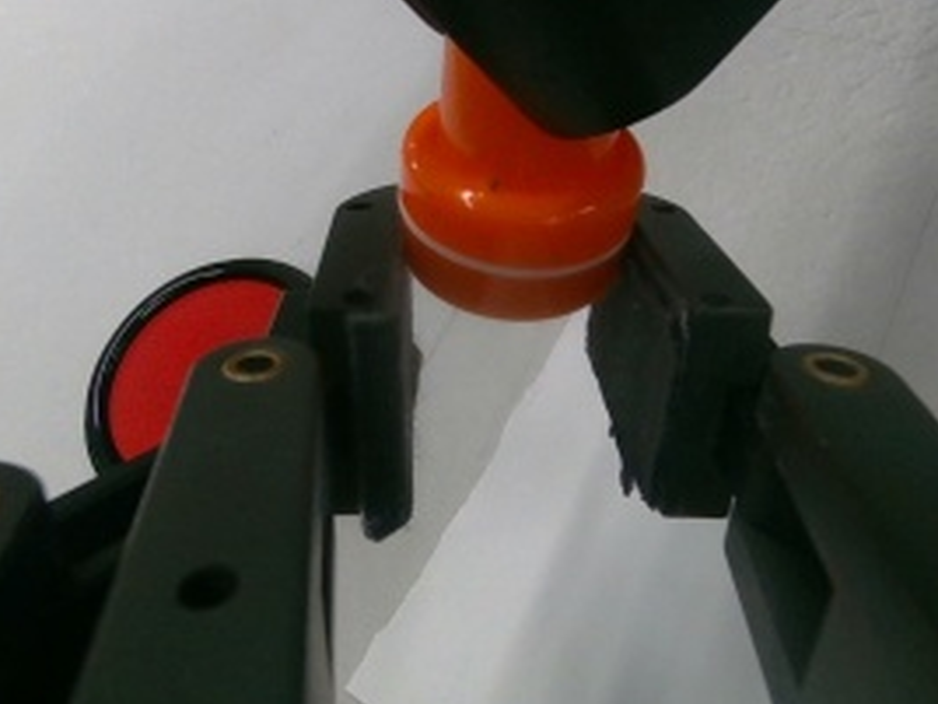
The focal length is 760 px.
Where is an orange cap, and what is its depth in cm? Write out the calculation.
Position in the image: (519, 194)
Endpoints: (402, 149), (617, 253)
Size in the image = sqrt((617 - 402)^2 + (253 - 149)^2) = 239 px
True size: about 2.7 cm
Distance = focal length * true size / size in the image = 760 * 2.7 / 239 = 8.6 cm
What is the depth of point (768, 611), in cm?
7.7
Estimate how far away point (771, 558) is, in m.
0.079
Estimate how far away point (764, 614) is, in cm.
7.7
